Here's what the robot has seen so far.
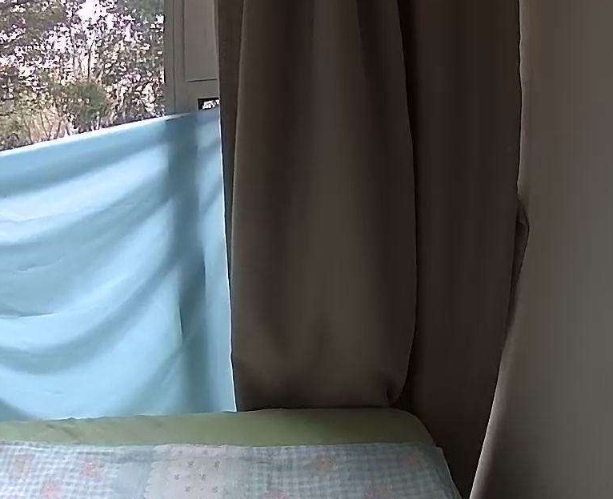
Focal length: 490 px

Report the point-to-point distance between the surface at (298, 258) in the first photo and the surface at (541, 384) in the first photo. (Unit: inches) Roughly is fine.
19 inches
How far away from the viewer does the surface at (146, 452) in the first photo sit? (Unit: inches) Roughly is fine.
32 inches
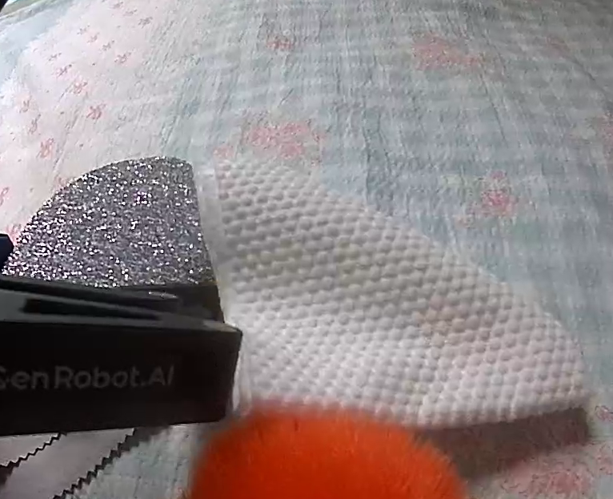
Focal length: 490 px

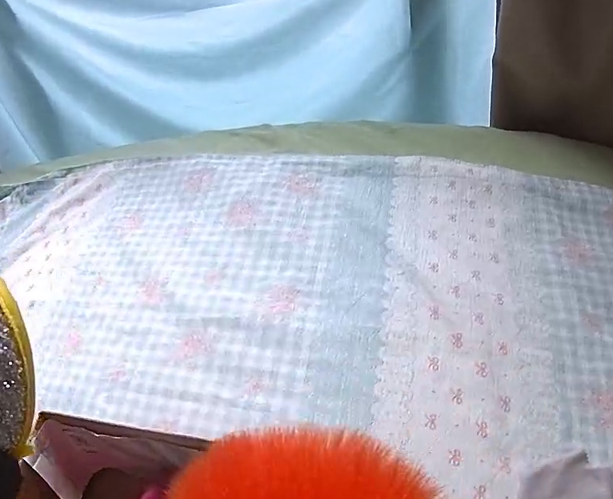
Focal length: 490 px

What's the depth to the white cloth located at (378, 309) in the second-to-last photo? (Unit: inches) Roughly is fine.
5 inches
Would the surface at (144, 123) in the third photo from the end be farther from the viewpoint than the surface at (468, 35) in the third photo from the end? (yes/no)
yes
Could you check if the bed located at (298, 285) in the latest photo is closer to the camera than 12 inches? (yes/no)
no
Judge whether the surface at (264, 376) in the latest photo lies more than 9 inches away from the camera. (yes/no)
yes
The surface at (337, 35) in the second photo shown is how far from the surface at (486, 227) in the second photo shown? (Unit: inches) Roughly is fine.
6 inches
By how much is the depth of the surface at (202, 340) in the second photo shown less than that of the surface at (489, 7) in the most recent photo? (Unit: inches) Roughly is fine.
27 inches
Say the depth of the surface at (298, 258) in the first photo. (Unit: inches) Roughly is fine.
36 inches
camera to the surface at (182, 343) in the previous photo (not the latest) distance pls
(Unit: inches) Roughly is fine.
4 inches
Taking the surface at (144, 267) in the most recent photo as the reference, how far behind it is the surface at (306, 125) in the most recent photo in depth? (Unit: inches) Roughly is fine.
7 inches
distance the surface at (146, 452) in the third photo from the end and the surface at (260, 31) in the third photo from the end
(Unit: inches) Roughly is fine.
31 inches
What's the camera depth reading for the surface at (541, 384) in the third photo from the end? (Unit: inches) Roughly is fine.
30 inches
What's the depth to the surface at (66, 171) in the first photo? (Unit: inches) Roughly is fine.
41 inches
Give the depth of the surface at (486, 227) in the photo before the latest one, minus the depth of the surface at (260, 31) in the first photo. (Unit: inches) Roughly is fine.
-25 inches
